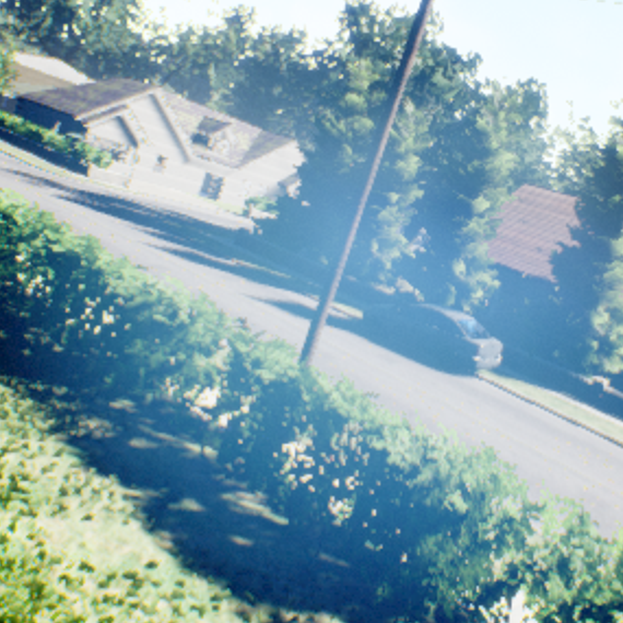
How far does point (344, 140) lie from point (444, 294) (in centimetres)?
1013

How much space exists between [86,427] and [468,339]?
13.4 m

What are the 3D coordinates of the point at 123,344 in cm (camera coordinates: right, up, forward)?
(-281, -40, 1219)

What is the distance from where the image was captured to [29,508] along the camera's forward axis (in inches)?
334

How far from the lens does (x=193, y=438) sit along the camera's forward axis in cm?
1158

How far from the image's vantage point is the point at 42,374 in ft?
40.7

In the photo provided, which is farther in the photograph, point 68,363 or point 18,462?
point 68,363

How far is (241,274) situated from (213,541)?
2011 centimetres

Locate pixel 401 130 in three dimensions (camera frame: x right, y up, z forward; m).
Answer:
(4.24, 8.56, 31.96)

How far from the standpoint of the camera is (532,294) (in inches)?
1148

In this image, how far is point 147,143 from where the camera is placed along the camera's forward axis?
192 feet

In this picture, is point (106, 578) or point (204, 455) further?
point (204, 455)

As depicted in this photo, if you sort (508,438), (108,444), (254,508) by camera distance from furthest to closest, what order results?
(508,438) → (108,444) → (254,508)

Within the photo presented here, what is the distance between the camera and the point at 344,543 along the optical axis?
8967 mm

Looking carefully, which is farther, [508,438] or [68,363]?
[508,438]

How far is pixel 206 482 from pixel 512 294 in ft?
72.9

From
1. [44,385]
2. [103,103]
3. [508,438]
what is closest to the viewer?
[44,385]

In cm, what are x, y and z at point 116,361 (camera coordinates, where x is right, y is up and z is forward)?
(-293, -68, 1235)

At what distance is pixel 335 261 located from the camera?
11.5 m

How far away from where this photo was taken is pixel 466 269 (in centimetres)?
2815

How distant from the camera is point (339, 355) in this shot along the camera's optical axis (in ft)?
64.8

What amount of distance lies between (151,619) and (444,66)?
3328cm

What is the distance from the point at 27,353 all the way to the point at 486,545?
877cm
